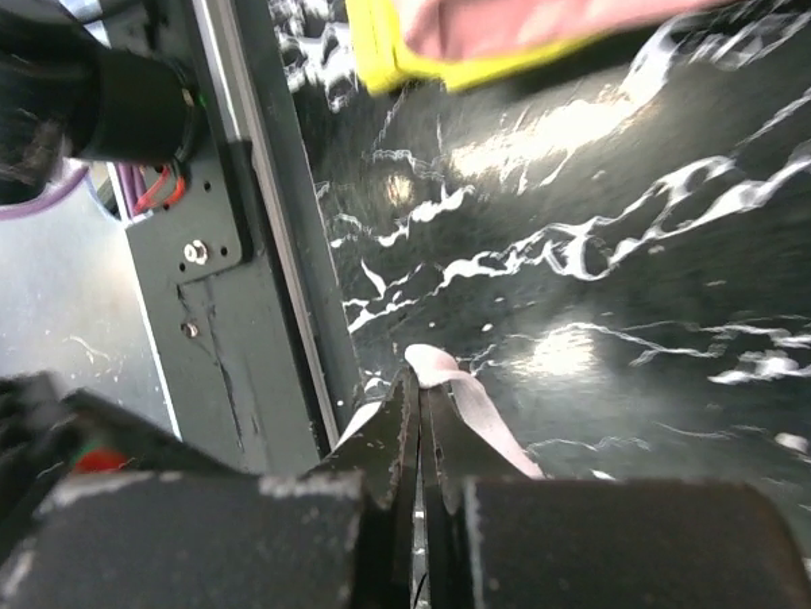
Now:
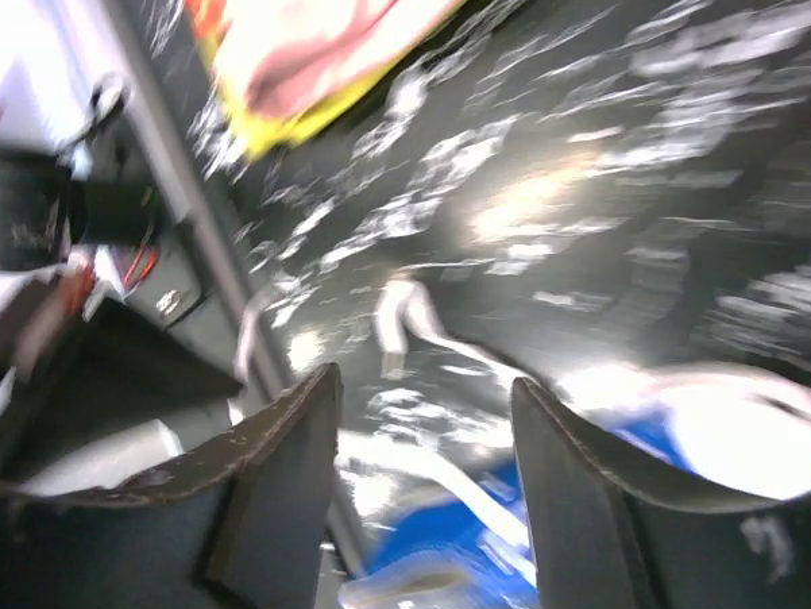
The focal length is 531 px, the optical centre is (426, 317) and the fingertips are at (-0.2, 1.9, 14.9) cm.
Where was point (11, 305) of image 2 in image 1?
out of view
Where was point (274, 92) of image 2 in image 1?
[454, 14]
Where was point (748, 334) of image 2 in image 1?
out of view
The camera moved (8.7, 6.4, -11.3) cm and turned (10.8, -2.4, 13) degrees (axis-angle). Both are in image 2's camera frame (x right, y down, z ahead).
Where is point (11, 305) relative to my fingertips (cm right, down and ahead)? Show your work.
Same point in image 1: out of view, so can't triangulate
Estimated depth: about 18.6 cm
Right of the camera: about -14.8 cm
Down from the camera: about -0.4 cm
Offset = (right, down, depth) - fingertips = (-14.8, -0.4, 18.6) - (-0.2, 1.9, 14.9) = (-14.6, -2.3, 3.7) cm
Would closing now pinch that exact spot? no
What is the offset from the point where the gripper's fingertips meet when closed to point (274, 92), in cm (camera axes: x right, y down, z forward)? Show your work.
Same point in image 1: (454, 14)
Lens distortion: small
Without the rotation = (454, 14) rotated by (-10.8, 2.4, -13) degrees = (420, 133)
Shift in x = 420 - 274 = 146 px
Pixels from centre = 420 - 426 = -6 px
Depth = (focal length * move right - pixels from centre * move ahead) / shift = (531 * 8.7 - (-6) * (-11.3)) / 146 = (4619.7 - 67.8) / 146 = 4551.9 / 146 = 31.2 cm
Right of the camera: about -9.0 cm
Down from the camera: about -13.4 cm
Offset = (right, down, depth) - fingertips = (-9.0, -13.4, 31.2) - (-0.2, 1.9, 14.9) = (-8.8, -15.3, 16.3) cm
Would closing now pinch that exact spot? no
